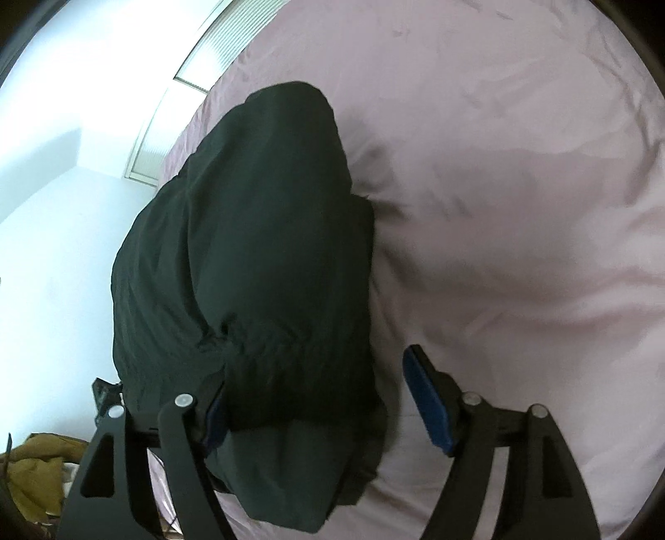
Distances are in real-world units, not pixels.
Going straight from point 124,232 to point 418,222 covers 151 centimeters.
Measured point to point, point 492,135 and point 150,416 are 25 centimeters apart.
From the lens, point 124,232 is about 106 centimeters away.
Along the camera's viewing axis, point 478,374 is 13 centimeters out.
